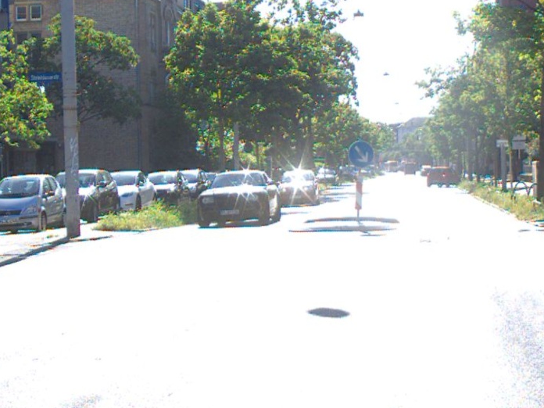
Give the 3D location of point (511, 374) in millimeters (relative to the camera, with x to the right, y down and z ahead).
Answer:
(1778, 1204, 9434)

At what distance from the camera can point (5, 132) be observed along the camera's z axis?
211 ft

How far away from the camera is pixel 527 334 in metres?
11.4

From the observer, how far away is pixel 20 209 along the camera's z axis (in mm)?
33957

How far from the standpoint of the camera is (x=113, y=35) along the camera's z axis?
75.8 m

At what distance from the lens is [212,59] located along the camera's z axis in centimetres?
4960

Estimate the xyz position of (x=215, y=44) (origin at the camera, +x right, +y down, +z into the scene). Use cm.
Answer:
(-219, -586, 4868)

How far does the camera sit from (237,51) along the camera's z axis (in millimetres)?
50545

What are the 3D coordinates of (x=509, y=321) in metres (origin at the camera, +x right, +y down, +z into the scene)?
(2.31, 1.09, 12.38)

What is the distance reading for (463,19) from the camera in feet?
117

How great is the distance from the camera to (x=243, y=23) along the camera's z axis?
50.1 metres

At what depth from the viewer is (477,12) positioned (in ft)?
128
